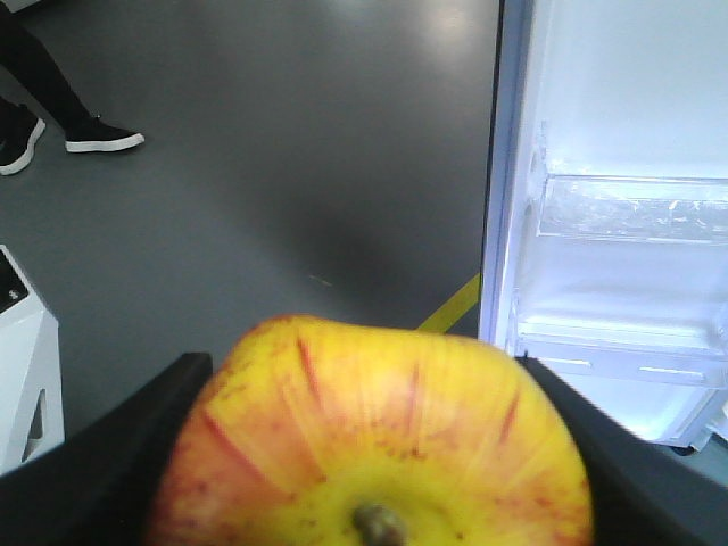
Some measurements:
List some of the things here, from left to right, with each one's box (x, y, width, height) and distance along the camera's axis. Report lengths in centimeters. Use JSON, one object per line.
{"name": "black shoe", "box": [0, 105, 46, 70], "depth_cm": 192.5}
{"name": "clear plastic drawer cabinet", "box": [0, 246, 64, 228], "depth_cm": 52.3}
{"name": "black shoe", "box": [66, 116, 78, 36], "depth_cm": 191.2}
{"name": "clear plastic drawer cabinet", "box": [480, 0, 248, 448], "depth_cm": 66.9}

